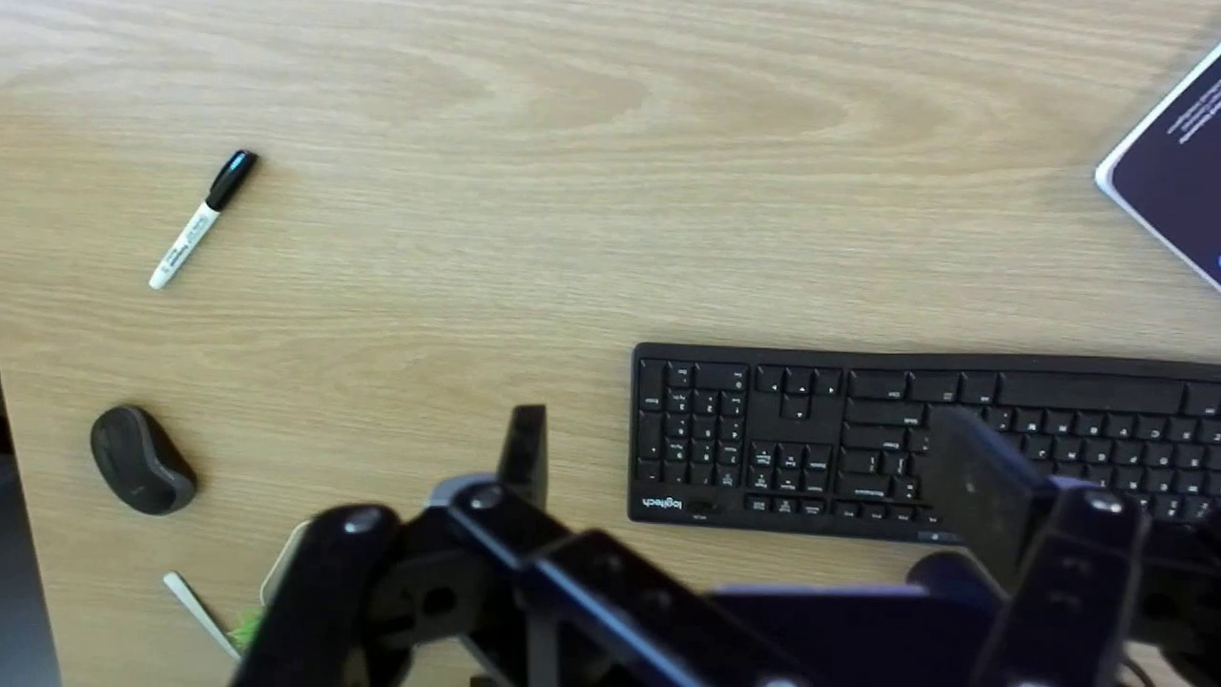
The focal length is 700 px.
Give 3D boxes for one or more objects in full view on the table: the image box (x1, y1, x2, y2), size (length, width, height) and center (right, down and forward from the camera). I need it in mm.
black computer mouse: [91, 406, 197, 515], [92, 58, 27], [-378, 94, 571] mm

